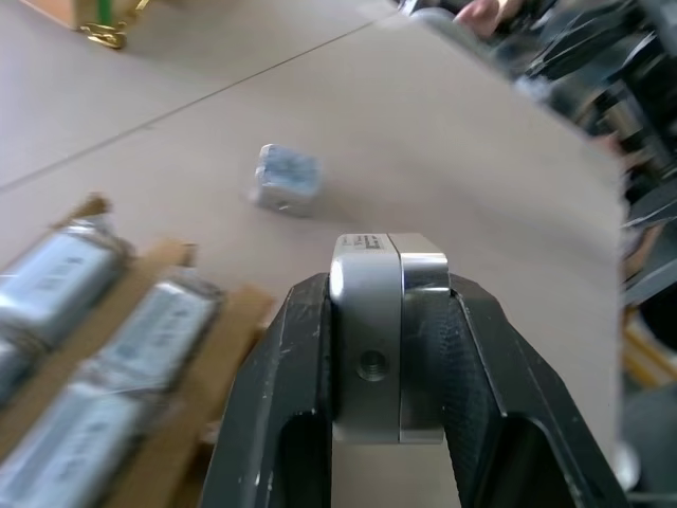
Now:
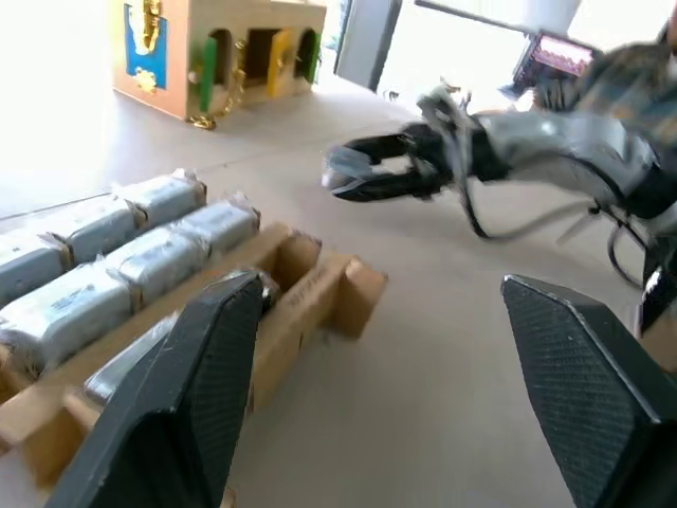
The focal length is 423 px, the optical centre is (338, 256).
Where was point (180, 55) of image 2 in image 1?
out of view
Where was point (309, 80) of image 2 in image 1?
out of view
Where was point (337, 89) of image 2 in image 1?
out of view
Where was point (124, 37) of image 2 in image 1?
out of view
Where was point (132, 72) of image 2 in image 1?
out of view
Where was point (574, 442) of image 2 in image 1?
on the gripper
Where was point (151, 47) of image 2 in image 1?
out of view
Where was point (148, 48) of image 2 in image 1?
out of view
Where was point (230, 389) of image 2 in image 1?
on the gripper
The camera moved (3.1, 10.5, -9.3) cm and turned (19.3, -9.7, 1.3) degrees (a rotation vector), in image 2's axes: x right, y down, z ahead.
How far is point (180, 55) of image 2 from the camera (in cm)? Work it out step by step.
Same point in image 1: out of view, so can't triangulate
Estimated depth ≈ 42.7 cm
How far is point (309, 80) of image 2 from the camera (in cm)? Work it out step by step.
Same point in image 1: out of view, so can't triangulate
Estimated depth ≈ 67.0 cm
